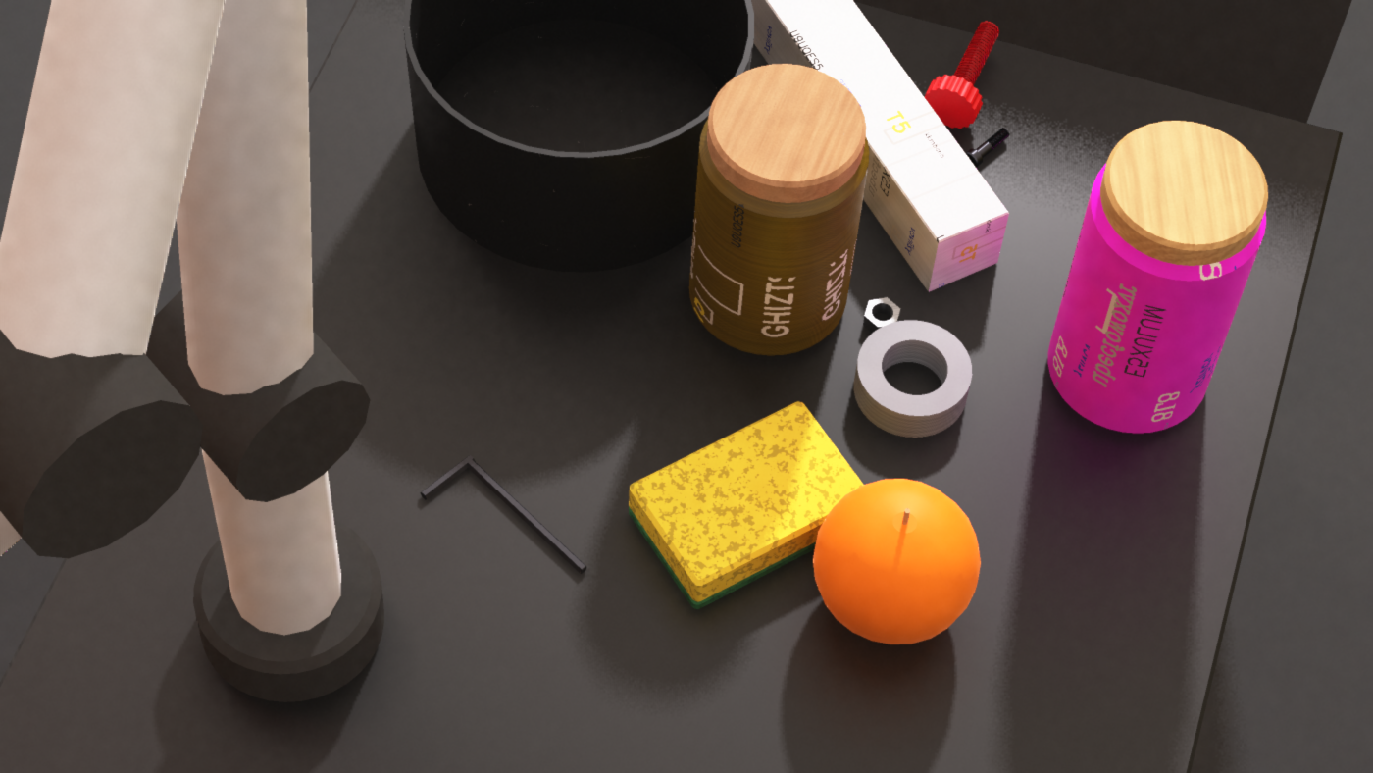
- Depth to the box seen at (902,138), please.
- 1.34 m.
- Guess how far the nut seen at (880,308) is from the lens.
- 1.33 m.
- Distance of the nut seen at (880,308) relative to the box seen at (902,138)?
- 0.09 m.
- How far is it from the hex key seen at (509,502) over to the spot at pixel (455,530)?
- 0.03 m.
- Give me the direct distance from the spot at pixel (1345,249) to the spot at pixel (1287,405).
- 0.18 m.
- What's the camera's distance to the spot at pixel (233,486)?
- 1.08 m.
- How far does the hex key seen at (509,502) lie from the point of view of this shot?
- 1.26 m.
